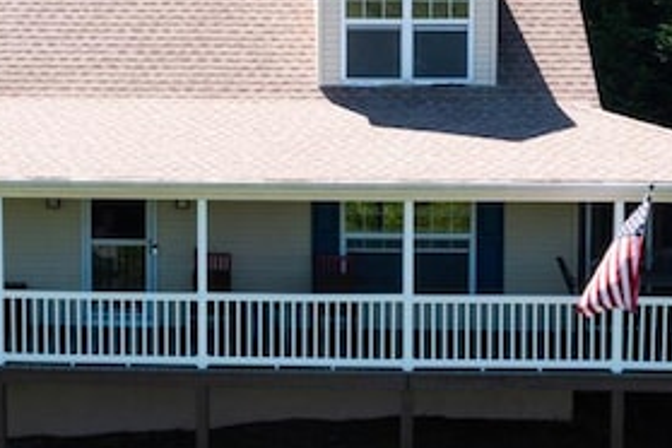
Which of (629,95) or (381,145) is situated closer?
(381,145)

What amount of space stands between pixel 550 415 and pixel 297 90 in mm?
5664

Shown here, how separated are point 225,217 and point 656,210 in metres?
6.11

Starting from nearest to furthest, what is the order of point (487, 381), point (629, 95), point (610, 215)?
point (487, 381) → point (610, 215) → point (629, 95)

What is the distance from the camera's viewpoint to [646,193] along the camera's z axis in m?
14.5

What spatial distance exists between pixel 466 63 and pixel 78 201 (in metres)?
5.75

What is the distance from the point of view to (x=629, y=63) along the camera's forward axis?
92.0 ft

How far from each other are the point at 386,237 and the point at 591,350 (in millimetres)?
3443

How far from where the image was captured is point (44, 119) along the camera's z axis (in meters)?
16.8

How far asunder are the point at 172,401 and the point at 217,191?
401 cm

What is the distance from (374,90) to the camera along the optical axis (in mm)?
18159

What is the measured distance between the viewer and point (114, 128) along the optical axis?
16384 mm

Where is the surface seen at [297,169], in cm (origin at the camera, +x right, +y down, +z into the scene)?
(-45, -63, 1487)

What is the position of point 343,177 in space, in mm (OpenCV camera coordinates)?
(75, -533, 14622)

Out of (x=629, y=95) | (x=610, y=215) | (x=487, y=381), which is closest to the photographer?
(x=487, y=381)

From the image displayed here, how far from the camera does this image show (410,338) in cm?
1506

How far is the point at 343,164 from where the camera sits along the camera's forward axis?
15099mm

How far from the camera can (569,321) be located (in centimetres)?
1531

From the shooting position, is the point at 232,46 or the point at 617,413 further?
the point at 232,46

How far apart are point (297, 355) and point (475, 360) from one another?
2.20 metres

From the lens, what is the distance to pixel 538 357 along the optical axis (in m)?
15.8

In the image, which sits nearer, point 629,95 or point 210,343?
point 210,343

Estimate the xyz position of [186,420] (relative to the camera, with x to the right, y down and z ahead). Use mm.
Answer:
(-2027, 2663, 17370)
